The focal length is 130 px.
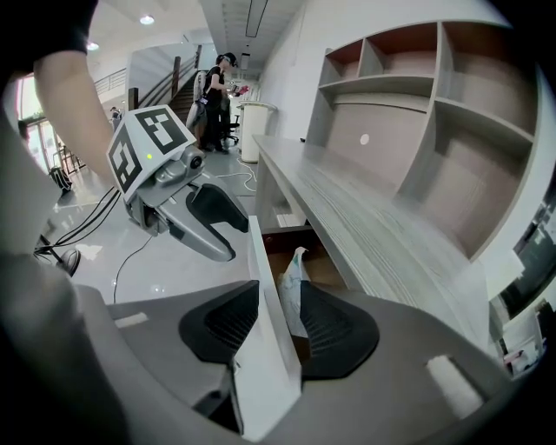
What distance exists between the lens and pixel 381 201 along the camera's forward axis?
0.19 metres

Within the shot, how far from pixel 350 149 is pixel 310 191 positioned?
59.8 cm

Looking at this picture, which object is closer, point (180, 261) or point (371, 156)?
point (371, 156)

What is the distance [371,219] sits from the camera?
0.441 ft

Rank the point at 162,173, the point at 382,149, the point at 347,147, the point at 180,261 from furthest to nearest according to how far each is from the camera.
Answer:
the point at 180,261
the point at 347,147
the point at 382,149
the point at 162,173

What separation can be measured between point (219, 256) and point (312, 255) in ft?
0.56

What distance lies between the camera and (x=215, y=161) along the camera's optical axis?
1.51 metres

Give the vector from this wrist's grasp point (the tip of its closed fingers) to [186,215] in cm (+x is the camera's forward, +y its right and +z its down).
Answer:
(1.1, -8.8, -5.5)

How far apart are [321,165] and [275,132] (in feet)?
5.95

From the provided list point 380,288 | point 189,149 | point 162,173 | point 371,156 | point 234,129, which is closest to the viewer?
point 380,288

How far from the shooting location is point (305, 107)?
916 millimetres

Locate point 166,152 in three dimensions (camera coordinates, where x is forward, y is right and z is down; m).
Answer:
(0.093, -0.105, -0.061)

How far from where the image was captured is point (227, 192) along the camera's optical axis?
188 millimetres

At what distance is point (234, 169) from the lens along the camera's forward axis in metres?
1.36

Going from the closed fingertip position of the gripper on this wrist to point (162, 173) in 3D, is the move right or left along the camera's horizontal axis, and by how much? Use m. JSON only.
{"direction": "left", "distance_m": 0.108}

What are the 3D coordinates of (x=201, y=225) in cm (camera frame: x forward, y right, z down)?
(12.7, -8.2, 0.8)

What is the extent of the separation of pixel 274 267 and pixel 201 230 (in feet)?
0.44

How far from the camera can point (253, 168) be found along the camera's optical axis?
145.5cm

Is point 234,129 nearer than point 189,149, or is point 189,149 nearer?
point 189,149

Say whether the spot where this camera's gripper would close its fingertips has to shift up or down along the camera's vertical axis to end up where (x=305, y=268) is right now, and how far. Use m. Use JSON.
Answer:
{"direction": "down", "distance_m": 0.037}

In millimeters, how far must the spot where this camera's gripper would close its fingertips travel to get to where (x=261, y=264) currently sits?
21

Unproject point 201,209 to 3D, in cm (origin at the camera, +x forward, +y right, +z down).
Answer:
(17.8, -11.5, -1.3)

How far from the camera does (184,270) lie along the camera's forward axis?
62.4 cm

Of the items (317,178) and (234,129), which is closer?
(317,178)

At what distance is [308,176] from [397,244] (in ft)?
0.51

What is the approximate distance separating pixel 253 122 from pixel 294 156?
4.724 ft

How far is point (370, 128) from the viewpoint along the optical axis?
43.0 cm
